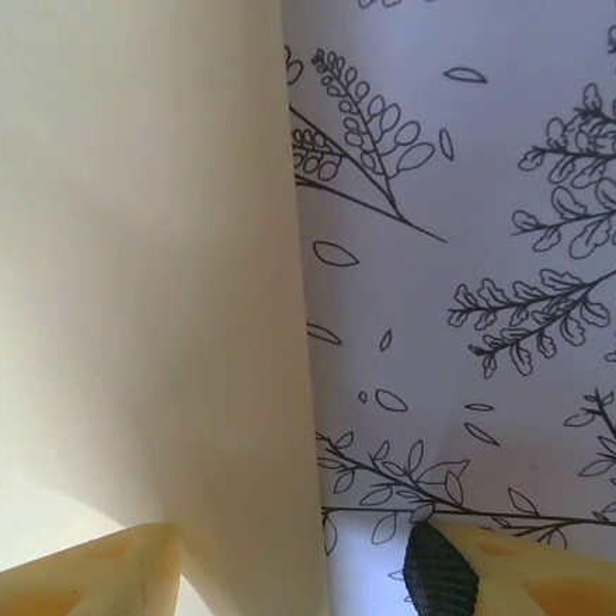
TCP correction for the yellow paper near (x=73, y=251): 36 millimeters to the left / 48 millimeters up
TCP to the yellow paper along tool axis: 13 millimeters
